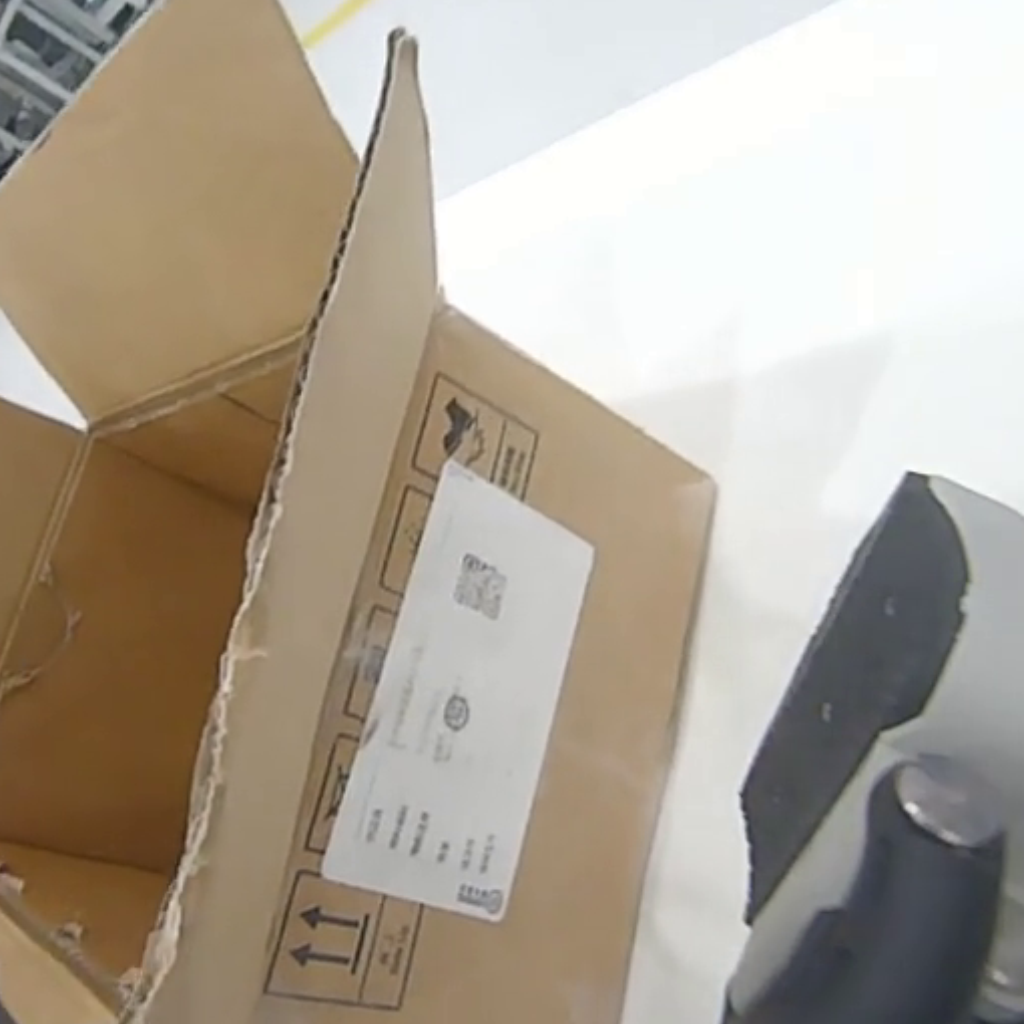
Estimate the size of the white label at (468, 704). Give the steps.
Actual span ≈ 12.6 cm
Edge pixels: (409, 901), (528, 506)
Apparent span = √((528 − 409)² + (901 − 506)²) = 413 px
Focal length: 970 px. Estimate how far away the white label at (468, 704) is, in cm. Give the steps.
Depth = focal length × actual span ÷ apparent span = 970 × 12.6 ÷ 413 = 29.6 cm
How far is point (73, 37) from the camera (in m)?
4.771
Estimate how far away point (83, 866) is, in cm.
50.4
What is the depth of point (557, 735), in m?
0.320
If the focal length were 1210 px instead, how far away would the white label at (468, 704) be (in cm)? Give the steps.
Depth = focal length × actual span ÷ apparent span = 1210 × 12.6 ÷ 413 = 36.9 cm
